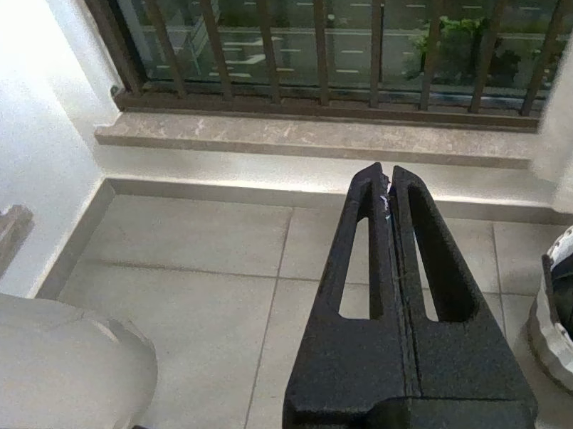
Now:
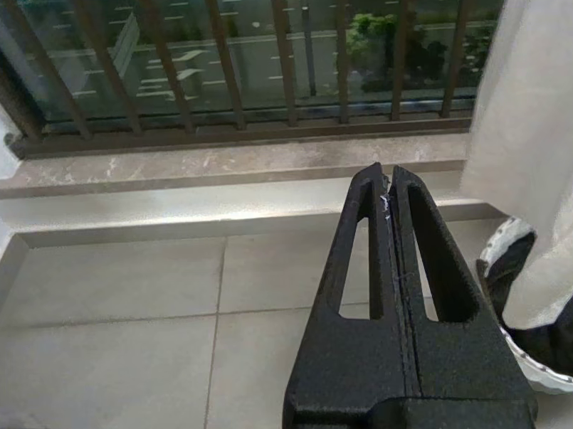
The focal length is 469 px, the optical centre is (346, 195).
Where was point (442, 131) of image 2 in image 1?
[519, 130]
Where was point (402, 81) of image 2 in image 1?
[485, 78]
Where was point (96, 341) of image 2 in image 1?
[166, 286]
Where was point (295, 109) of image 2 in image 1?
[377, 92]
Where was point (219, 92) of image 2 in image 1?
[309, 69]
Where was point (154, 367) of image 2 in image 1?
[215, 317]
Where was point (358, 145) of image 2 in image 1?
[433, 133]
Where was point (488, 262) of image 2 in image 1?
[554, 260]
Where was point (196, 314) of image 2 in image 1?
[258, 275]
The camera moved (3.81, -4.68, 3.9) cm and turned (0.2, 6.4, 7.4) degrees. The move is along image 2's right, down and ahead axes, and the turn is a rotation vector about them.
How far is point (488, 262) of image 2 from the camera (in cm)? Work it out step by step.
Match in image 1: (554, 260)
Lens distortion: small
With the camera's turn undone = (554, 260) rotated by (-0.2, -6.4, -7.4) degrees = (501, 236)
Parallax in y = 236 - 262 = -26 px
Pixels from centre = 236 - 195 = 41 px
Depth = (focal length · move down - pixels from centre · move ahead) / parallax = (469 · (-4.68) - 41 · 3.9) / (-26) = (-2194.92 - 159.9) / (-26) = -2354.82 / (-26) = 90.6 cm
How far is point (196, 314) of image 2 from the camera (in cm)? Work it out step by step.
Match in image 1: (258, 275)
Lens distortion: small
With the camera's turn undone = (258, 275) rotated by (-0.2, -6.4, -7.4) degrees = (214, 293)
Parallax in y = 293 - 314 = -21 px
Pixels from centre = 293 - 195 = 98 px
Depth = (focal length · move down - pixels from centre · move ahead) / parallax = (469 · (-4.68) - 98 · 3.9) / (-21) = (-2194.92 - 382.2) / (-21) = -2577.12 / (-21) = 122.7 cm
